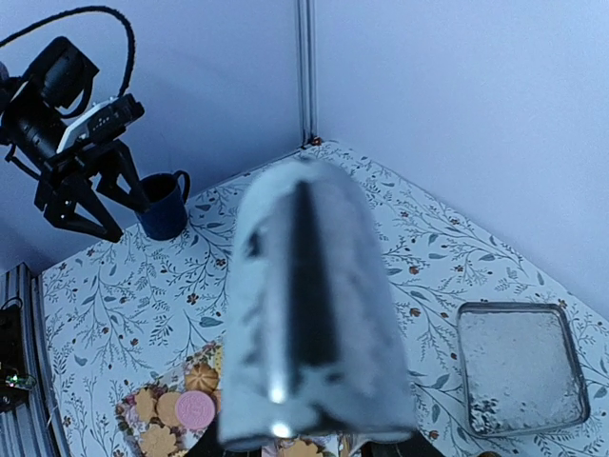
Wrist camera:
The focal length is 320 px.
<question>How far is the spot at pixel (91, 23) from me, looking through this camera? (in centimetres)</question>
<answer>36.8 centimetres</answer>
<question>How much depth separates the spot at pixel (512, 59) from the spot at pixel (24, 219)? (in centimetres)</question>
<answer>10.0 centimetres</answer>
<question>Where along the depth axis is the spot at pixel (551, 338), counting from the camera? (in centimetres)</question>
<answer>34.3 centimetres</answer>
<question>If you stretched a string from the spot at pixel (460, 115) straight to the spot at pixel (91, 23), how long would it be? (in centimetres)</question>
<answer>62.0 centimetres</answer>
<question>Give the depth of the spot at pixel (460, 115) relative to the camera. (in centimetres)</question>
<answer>47.0 centimetres</answer>
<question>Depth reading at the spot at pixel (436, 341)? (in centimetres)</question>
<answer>36.9 centimetres</answer>
